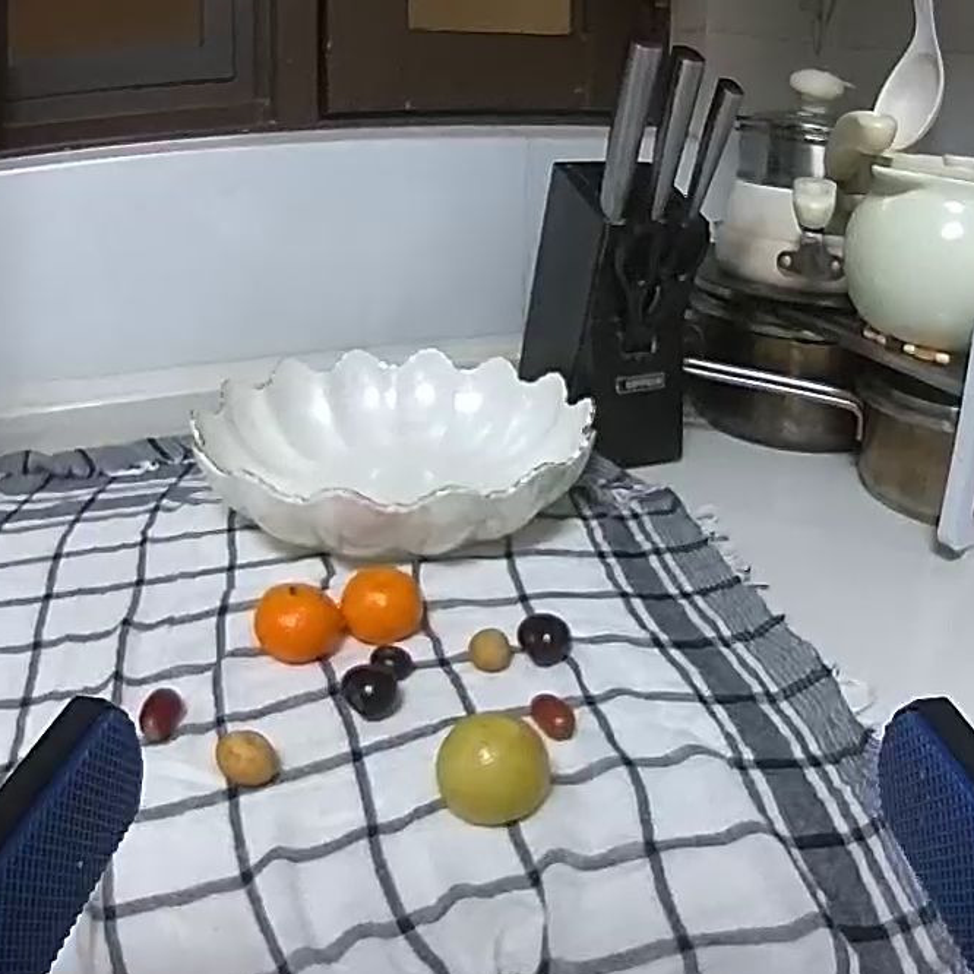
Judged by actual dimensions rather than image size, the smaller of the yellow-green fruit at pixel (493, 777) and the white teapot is the yellow-green fruit.
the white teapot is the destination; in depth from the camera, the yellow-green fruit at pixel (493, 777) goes farther
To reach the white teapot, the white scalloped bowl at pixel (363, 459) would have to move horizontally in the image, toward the right.
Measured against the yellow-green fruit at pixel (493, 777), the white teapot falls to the right in the image.
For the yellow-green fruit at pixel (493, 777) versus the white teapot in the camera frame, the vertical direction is down.
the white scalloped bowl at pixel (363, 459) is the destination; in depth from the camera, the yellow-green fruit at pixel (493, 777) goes farther
